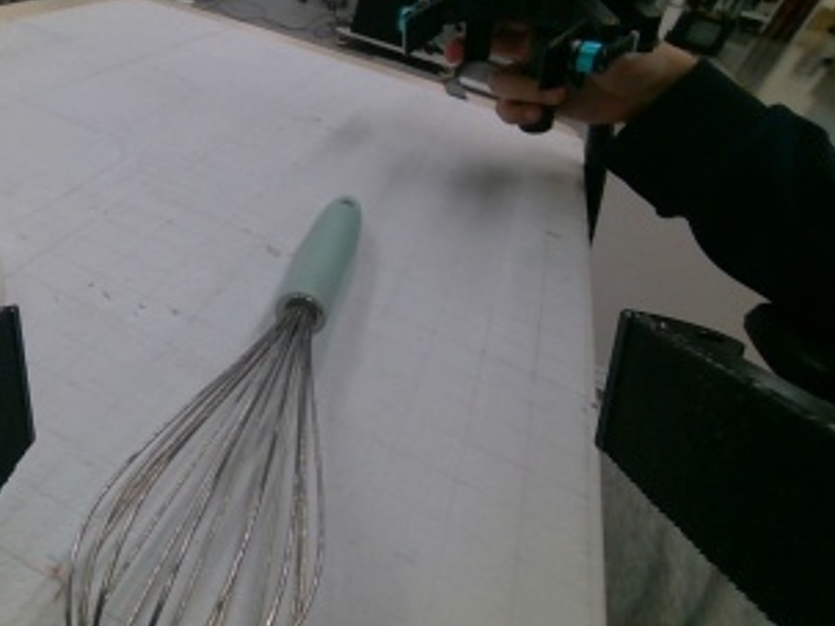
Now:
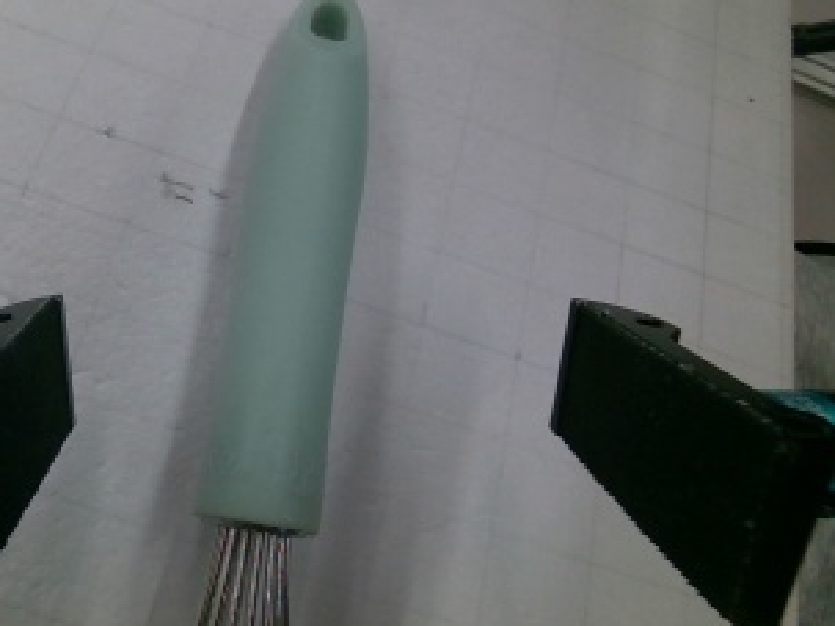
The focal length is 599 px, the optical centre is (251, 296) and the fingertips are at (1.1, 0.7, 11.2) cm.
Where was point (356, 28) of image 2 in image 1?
[356, 201]
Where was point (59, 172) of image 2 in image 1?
[222, 239]
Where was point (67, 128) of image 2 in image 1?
[229, 227]
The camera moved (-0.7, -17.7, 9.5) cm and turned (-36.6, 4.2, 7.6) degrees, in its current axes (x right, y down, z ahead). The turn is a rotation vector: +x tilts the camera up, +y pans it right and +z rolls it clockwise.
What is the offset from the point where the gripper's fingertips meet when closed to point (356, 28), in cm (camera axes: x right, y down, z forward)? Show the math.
Match in image 1: (356, 201)
Lens distortion: small
Without the rotation = (356, 201) rotated by (36.6, -4.2, -7.6) degrees = (292, -329)
Disparity in y = -329 - 28 = -357 px
Pixels from centre = -329 - 296 = -625 px
Depth = (focal length * move down - pixels from centre * move ahead) / disparity = (599 * (-17.7) - (-625) * 9.5) / (-357) = (-10602.3 - (-5937.5)) / (-357) = -4664.8 / (-357) = 13.1 cm
Right of the camera = (x - centre x) * depth / focal length = (356 - 251) * 13.1 / 599 = 2.3 cm
Down from the camera = (y - centre y) * depth / focal length = (28 - 296) * 13.1 / 599 = -5.9 cm
Offset = (right, down, depth) - fingertips = (2.3, -5.9, 13.1) - (1.1, 0.7, 11.2) = (1.2, -6.6, 1.9) cm
Between the fingers? no
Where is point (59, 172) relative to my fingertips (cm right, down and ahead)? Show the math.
Match in image 1: (222, 239)
Lens distortion: small
Without the rotation = (222, 239) rotated by (36.6, -4.2, -7.6) degrees = (117, -235)
Disparity in y = -235 - 172 = -407 px
Pixels from centre = -235 - 296 = -531 px
Depth = (focal length * move down - pixels from centre * move ahead) / disparity = (599 * (-17.7) - (-531) * 9.5) / (-407) = (-10602.3 - (-5044.5)) / (-407) = -5557.8 / (-407) = 13.7 cm
Right of the camera = (x - centre x) * depth / focal length = (59 - 251) * 13.7 / 599 = -4.4 cm
Down from the camera = (y - centre y) * depth / focal length = (172 - 296) * 13.7 / 599 = -2.8 cm
Offset = (right, down, depth) - fingertips = (-4.4, -2.8, 13.7) - (1.1, 0.7, 11.2) = (-5.5, -3.5, 2.5) cm
Between the fingers? no
